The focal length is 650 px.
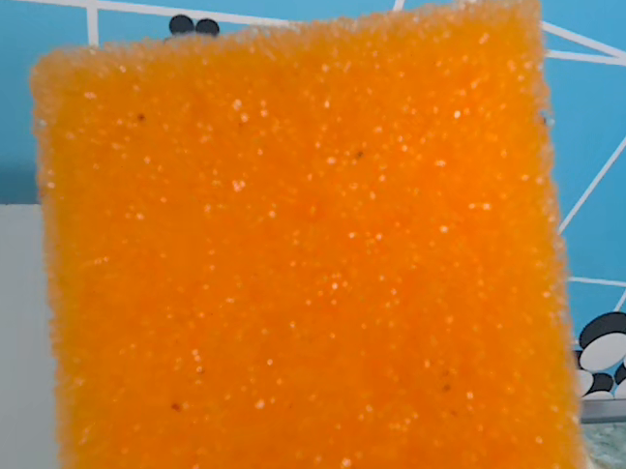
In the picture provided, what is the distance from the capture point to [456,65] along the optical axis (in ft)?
0.303

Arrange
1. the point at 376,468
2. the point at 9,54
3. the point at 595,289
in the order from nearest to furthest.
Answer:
the point at 376,468, the point at 9,54, the point at 595,289

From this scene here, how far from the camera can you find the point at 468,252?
90 mm

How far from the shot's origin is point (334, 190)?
0.092m

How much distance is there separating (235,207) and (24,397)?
0.397ft

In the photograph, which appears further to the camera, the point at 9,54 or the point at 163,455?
the point at 9,54

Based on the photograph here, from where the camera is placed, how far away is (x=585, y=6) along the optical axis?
437 mm

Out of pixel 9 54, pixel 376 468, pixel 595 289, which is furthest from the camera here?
pixel 595 289

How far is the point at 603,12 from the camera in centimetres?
44.1

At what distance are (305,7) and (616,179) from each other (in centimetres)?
30.1

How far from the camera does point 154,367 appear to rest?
0.091 m

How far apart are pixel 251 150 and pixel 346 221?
0.054 ft

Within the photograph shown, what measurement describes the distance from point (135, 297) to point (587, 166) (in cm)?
50.0

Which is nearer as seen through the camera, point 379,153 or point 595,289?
point 379,153

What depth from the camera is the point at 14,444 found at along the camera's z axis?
17.0cm

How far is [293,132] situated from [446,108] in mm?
22

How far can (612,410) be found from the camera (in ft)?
2.337

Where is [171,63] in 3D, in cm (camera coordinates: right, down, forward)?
(-2.0, -2.3, 9.5)

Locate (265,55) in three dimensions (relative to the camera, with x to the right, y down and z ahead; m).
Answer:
(-0.006, -0.024, 0.094)

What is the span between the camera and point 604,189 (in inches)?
21.24

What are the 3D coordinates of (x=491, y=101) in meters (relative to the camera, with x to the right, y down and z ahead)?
(0.025, -0.017, 0.092)

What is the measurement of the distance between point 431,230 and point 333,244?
1.4cm

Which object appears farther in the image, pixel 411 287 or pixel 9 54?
pixel 9 54
